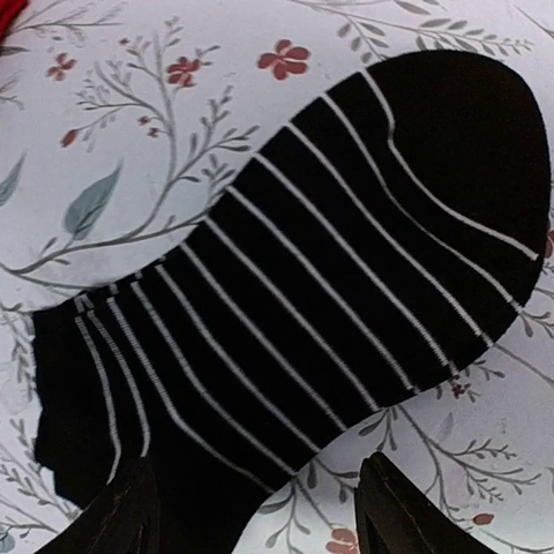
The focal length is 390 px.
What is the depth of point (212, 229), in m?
0.115
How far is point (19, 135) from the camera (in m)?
0.138
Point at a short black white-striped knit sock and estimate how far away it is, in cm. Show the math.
Location: (367, 256)
Endpoints: (223, 197), (382, 407)
Apparent size = sqrt((382 - 223)^2 + (407 - 197)^2) = 263 px
Actual size ≈ 7.6 cm
Depth = focal length * actual size / apparent size = 390 * 7.6 / 263 = 11.3 cm
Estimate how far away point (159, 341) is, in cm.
11.7
